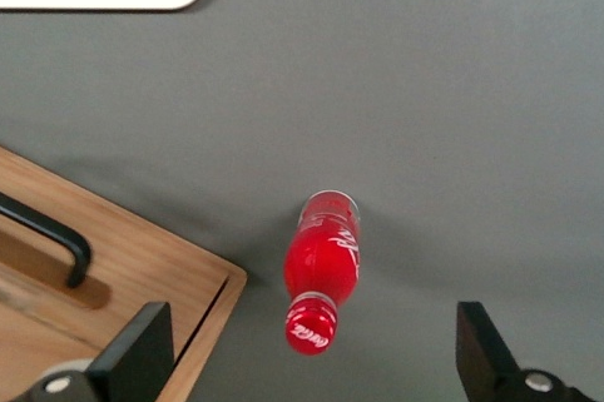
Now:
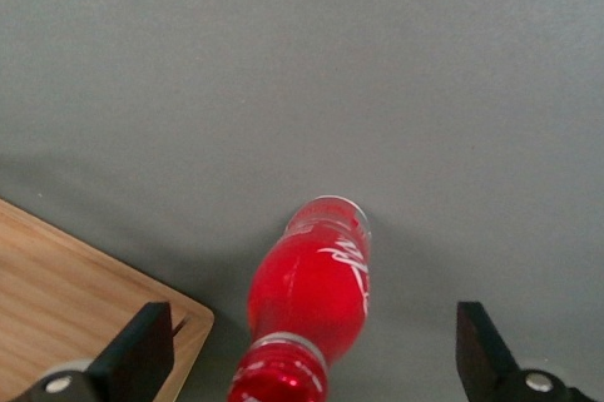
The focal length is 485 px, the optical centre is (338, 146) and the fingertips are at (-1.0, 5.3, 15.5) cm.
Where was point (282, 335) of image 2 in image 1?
[312, 293]
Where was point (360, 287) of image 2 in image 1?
[354, 262]
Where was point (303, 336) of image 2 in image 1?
[323, 293]
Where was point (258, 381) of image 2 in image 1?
[303, 317]
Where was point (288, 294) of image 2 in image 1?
[312, 269]
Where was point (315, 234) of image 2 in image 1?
[324, 227]
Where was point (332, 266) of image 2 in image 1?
[337, 250]
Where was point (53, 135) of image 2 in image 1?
[124, 144]
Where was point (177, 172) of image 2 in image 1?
[217, 171]
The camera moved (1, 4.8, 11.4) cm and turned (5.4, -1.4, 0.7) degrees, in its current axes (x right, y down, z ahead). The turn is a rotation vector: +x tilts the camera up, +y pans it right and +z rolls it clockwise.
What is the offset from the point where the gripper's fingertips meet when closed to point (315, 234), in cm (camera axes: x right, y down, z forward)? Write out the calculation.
Same point in image 1: (324, 227)
Lens distortion: small
Without the rotation = (324, 227) rotated by (-5.4, 1.4, -0.7) degrees = (337, 275)
Parallax in y = 275 − 234 = 41 px
Pixels from centre = 275 − 146 = 129 px
Depth = (focal length × move down − pixels from centre × move ahead) ÷ parallax = (485 × 4.8 − 129 × 11.4) ÷ 41 = (2328 − 1470.6) ÷ 41 = 857.4 ÷ 41 = 20.9 cm
Right of the camera = (x − centre x) × depth ÷ focal length = (315 − 338) × 20.9 ÷ 485 = -1.0 cm
Down from the camera = (y − centre y) × depth ÷ focal length = (234 − 146) × 20.9 ÷ 485 = 3.8 cm
Offset = (right, down, depth) − fingertips = (-1.0, 3.8, 20.9) − (-1.0, 5.3, 15.5) = (0.0, -1.5, 5.4) cm
If I closed now, would that point be between the fingertips? no
